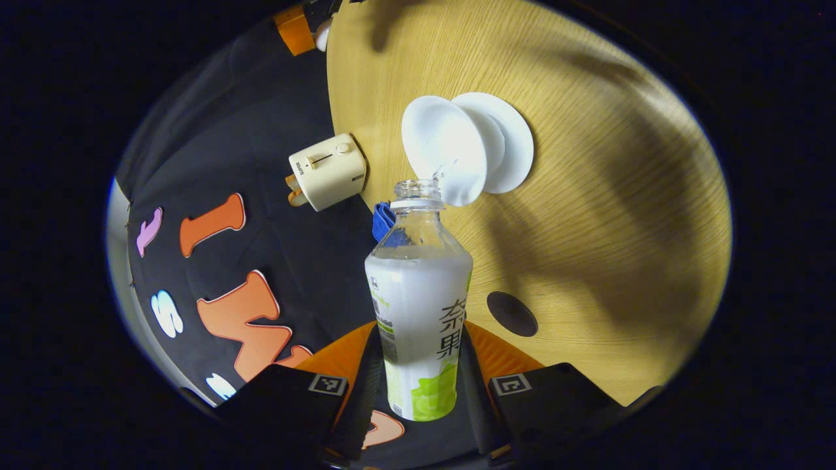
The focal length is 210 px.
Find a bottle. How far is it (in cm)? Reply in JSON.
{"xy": [419, 263], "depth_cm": 9.3}
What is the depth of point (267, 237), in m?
0.558
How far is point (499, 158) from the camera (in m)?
0.144
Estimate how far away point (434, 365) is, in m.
0.101
